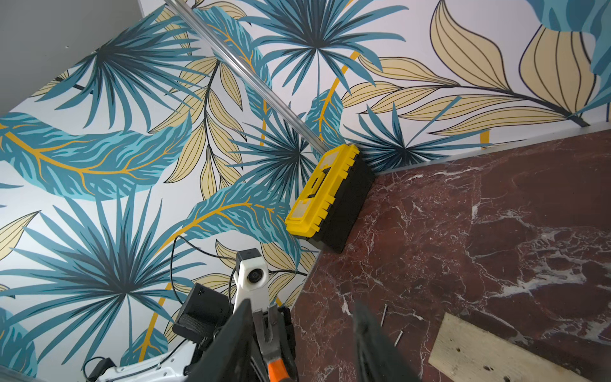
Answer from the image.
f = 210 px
Centering the claw on the wooden block at [472, 356] means moving it 24.4 cm right and 24.9 cm down.
Looking through the camera, the wooden block at [472, 356] is about 30.6 cm away.
